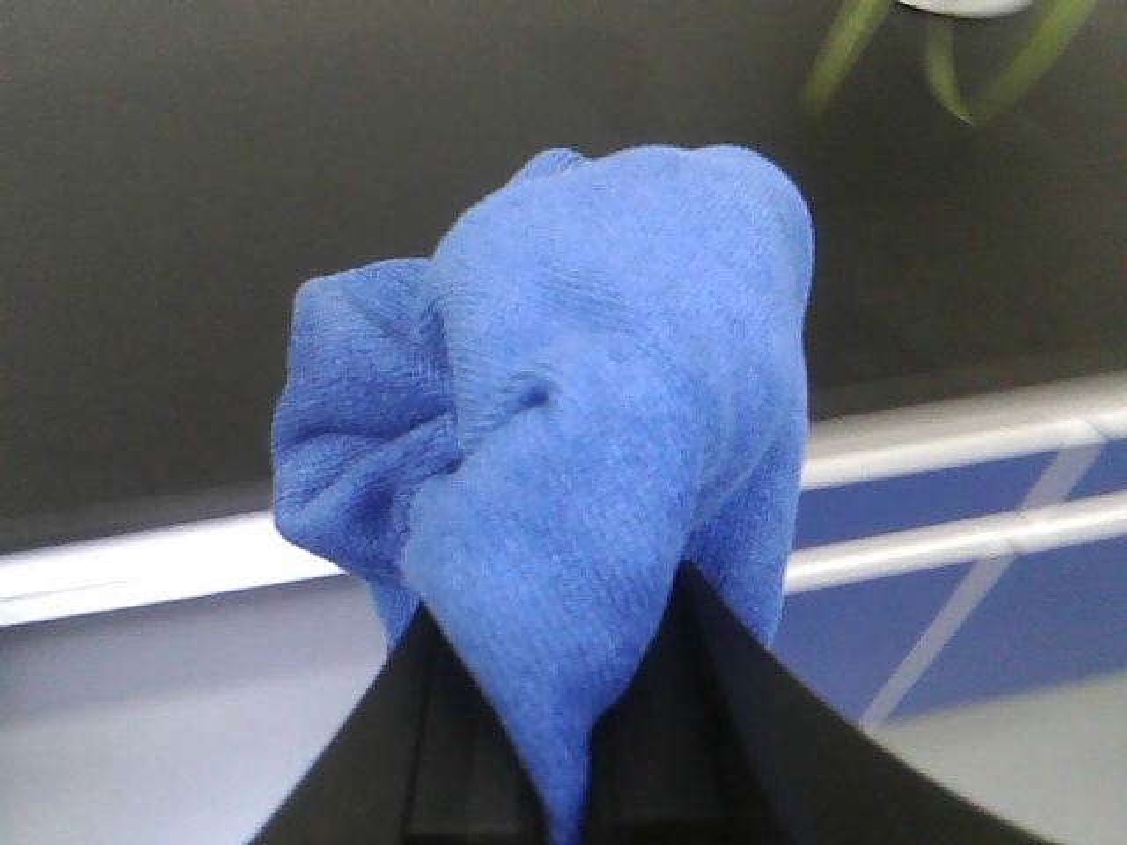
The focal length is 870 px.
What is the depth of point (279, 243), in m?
0.535
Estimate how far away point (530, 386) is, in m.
0.095
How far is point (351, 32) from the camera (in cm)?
69.2
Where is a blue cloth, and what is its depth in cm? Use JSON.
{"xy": [534, 414], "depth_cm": 9.3}
